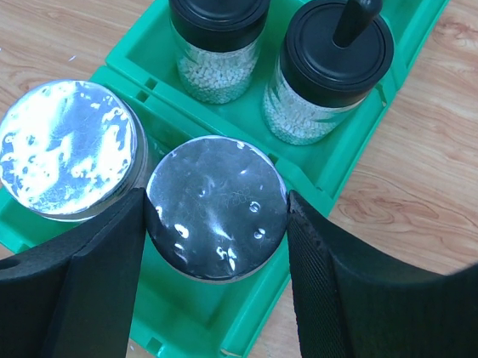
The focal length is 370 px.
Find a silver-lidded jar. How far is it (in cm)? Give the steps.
Pixel: (74, 158)
Opposite edges: (5, 187), (132, 111)
Apparent span = √((132 - 5)² + (187 - 111)²) = 148 px
Real span ≈ 5.6 cm
Depth = focal length · real span / apparent span = 370 · 5.6 / 148 = 14.0 cm
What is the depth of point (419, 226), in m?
0.295
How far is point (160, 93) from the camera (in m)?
0.228
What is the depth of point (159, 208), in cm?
13.3
